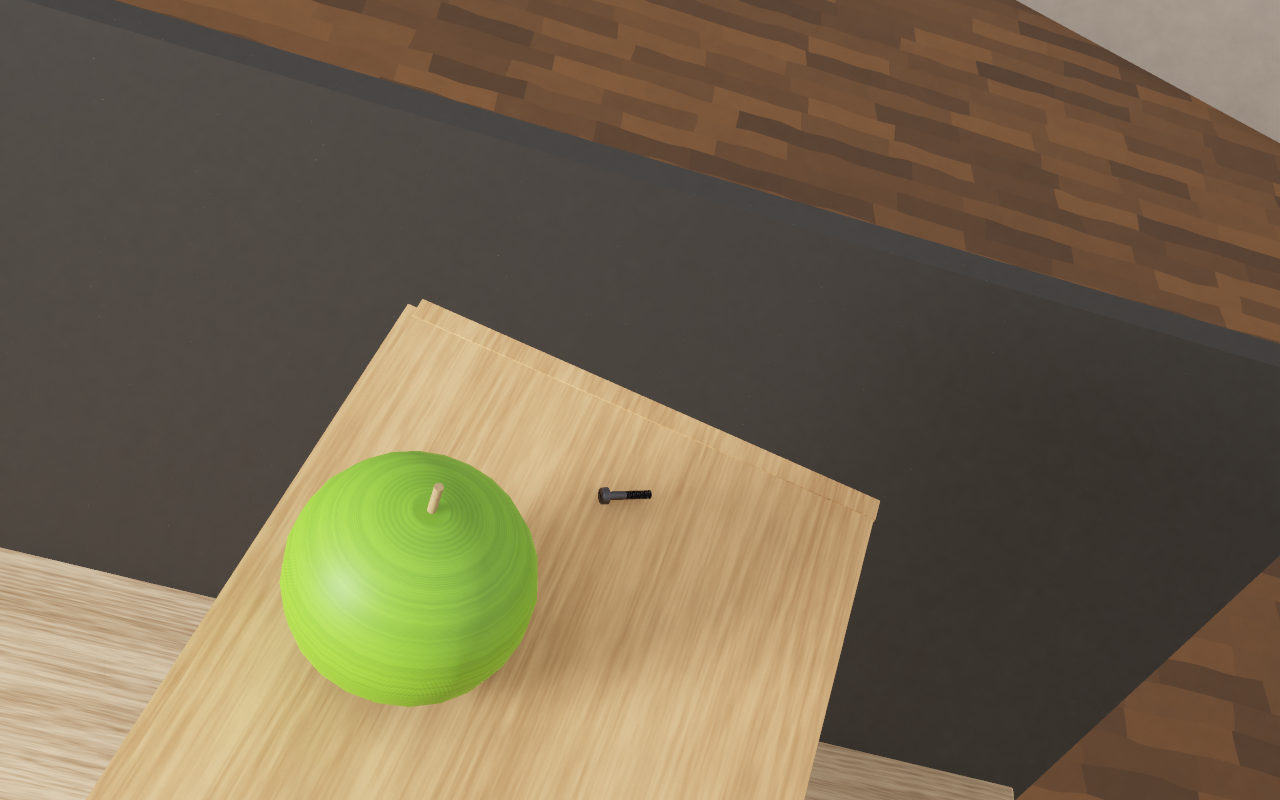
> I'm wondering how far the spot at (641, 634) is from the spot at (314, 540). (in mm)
117mm.
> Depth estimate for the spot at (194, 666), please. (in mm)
398mm.
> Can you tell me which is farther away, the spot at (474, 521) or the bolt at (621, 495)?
The bolt at (621, 495).
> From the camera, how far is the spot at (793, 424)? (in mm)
876mm.
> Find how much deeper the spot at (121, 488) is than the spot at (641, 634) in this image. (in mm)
539mm.
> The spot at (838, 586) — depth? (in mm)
482mm.
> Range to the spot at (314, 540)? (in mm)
374mm.
